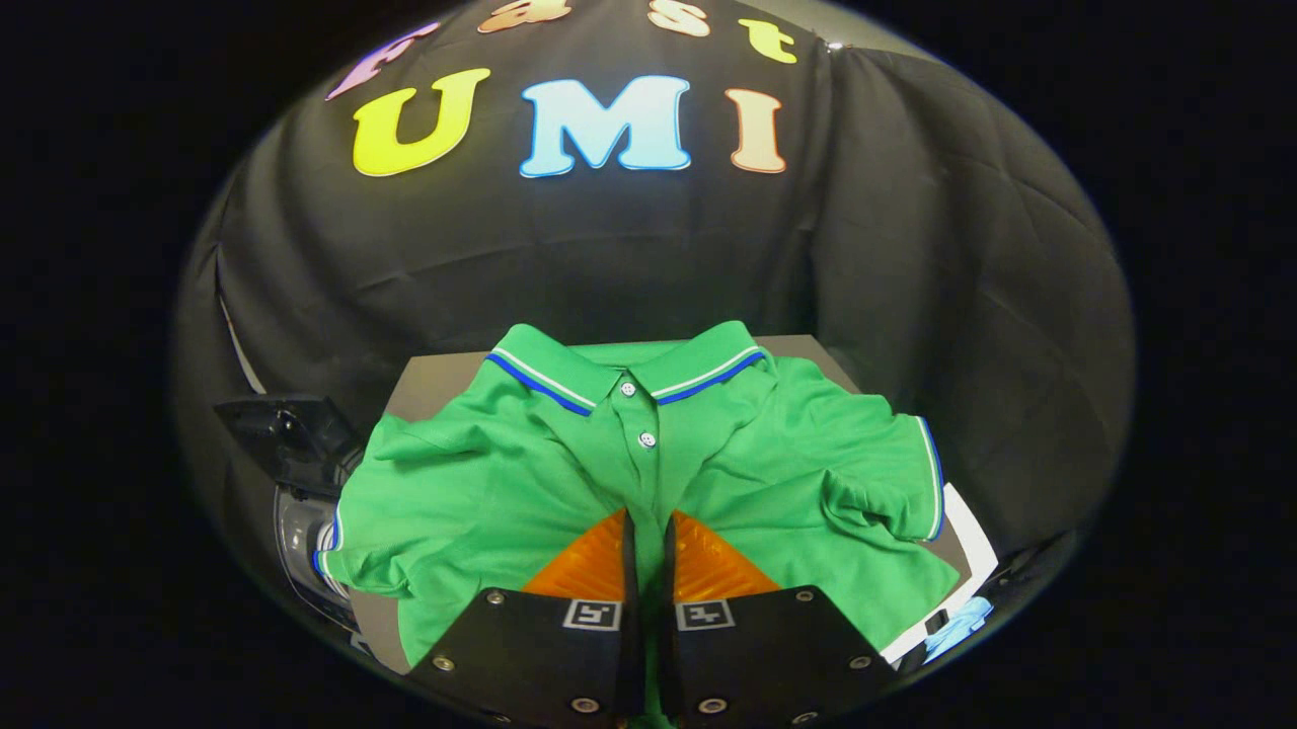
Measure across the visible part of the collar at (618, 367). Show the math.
Physical size ≈ 15.7 cm
Edge pixels: (506, 370), (747, 365)
Apparent size = sqrt((747 - 506)^2 + (370 - 365)^2) = 241 px
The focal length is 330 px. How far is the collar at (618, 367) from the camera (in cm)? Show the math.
Distance from the camera = focal length * physical size / apparent size = 330 * 15.7 / 241 = 21.5 cm
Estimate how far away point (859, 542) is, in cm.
13.2
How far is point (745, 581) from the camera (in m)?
0.082
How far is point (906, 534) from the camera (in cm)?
12.4
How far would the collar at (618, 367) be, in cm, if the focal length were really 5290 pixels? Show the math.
Distance from the camera = focal length * physical size / apparent size = 5290 * 15.7 / 241 = 344.6 cm
